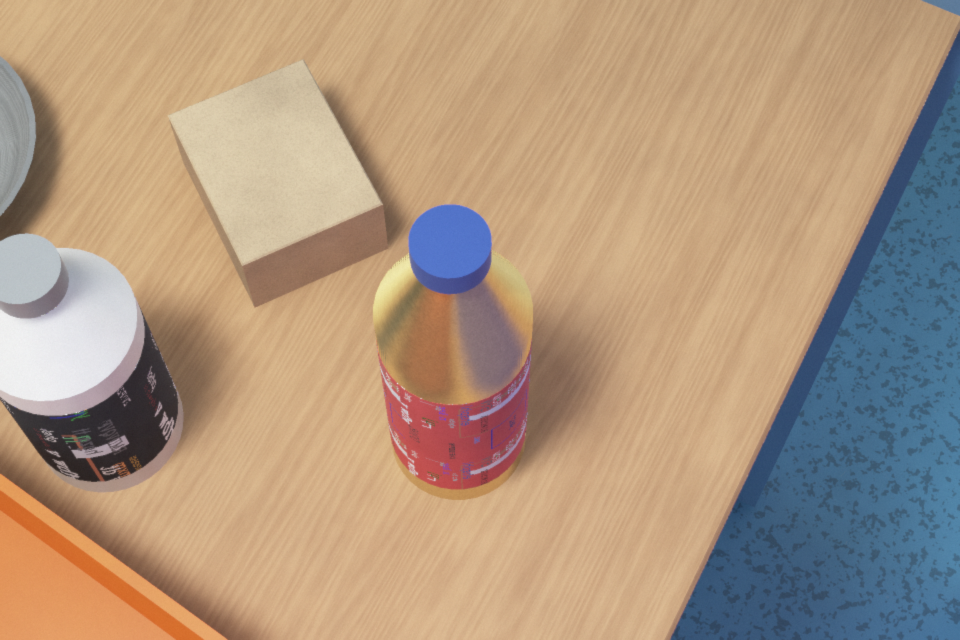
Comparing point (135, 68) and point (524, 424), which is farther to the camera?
point (135, 68)

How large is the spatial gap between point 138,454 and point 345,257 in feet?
0.460

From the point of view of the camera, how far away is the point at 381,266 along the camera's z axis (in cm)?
79.7

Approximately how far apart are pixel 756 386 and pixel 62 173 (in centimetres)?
36.1

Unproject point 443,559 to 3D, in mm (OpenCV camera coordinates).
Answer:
(-17, 108, 734)

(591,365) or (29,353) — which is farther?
(591,365)

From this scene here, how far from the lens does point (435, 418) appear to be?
65.5 cm

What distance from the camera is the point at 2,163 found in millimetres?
810

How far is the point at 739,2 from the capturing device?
0.862m

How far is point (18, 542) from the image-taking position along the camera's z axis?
735 millimetres

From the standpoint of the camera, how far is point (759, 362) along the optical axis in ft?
2.540

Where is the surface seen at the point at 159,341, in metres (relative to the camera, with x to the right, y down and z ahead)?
(-0.154, 0.010, 0.780)

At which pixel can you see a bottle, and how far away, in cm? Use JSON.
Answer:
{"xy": [83, 367], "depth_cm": 64.3}

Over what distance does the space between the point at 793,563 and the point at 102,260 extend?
40.63 inches

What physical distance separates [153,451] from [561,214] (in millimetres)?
232

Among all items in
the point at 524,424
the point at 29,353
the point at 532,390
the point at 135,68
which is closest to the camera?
the point at 29,353

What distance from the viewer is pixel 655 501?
745 mm

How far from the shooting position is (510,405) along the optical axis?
66.6 cm
